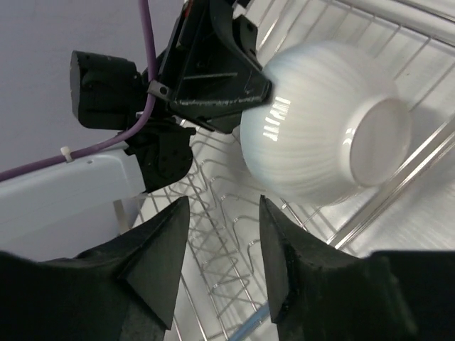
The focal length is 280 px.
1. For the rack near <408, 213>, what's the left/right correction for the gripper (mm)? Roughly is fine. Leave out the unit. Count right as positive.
152
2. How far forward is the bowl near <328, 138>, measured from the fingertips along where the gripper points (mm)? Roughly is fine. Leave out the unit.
32
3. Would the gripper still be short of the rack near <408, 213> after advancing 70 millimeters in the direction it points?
No
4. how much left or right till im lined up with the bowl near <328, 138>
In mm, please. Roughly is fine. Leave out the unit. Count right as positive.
58
